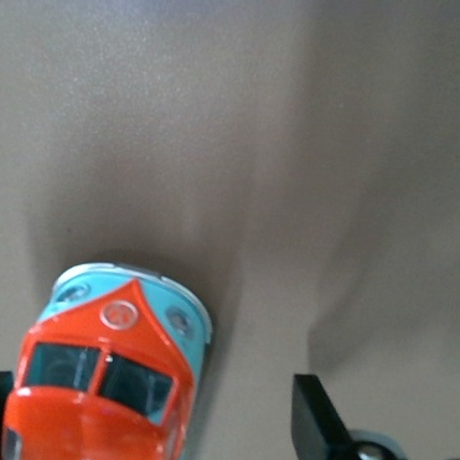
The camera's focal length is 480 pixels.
[request] Are the gripper fingertips closer than 40 mm to the bus at (101, 388)?
a. Yes b. No
[reply] b
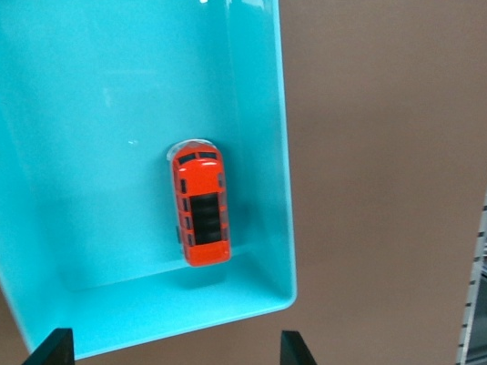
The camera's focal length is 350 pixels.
[request] Are the gripper fingertips closer than 390 mm to the box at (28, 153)?
a. Yes b. No
[reply] a
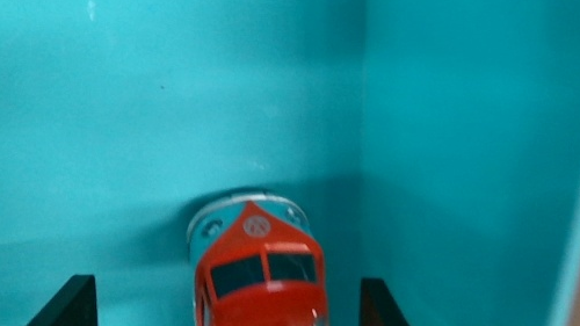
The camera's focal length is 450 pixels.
[request] Are the gripper fingertips closer than 46 mm to the bus at (259, 309)?
a. Yes b. No
[reply] a
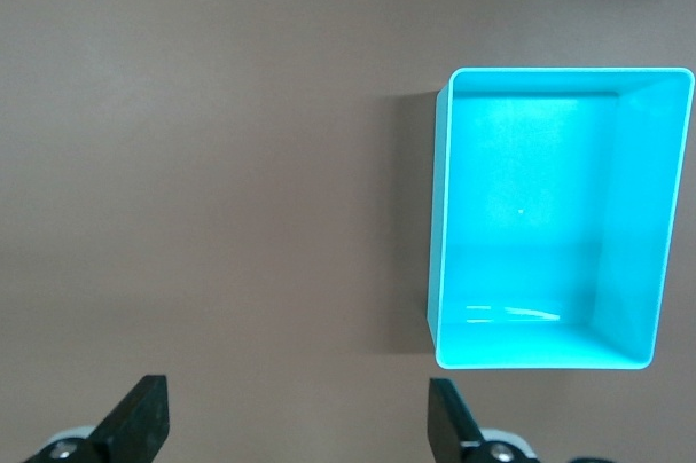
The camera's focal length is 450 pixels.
[request] Are the gripper fingertips closer than 750 mm to the blue box at (439, 214)?
a. No b. Yes
[reply] b
